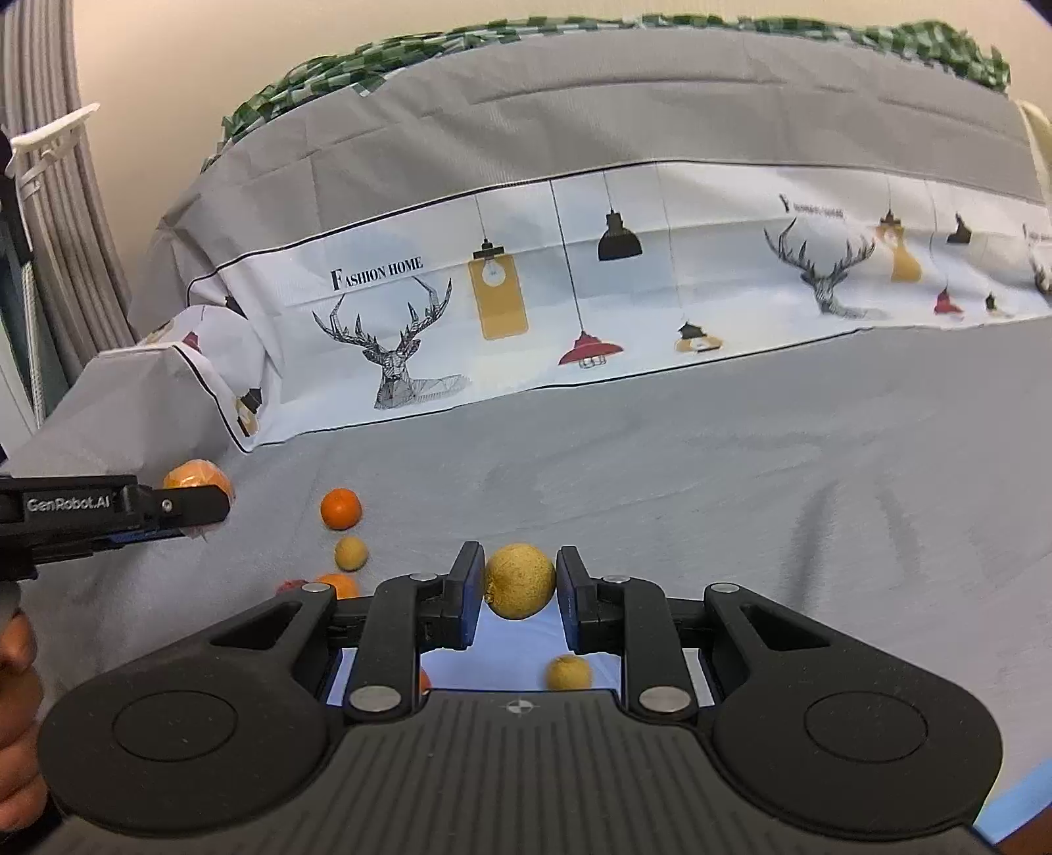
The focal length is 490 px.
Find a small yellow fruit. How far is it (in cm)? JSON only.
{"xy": [520, 574], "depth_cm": 13.1}
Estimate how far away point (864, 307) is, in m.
0.571
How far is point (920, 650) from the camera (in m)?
0.207
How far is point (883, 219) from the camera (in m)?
0.530
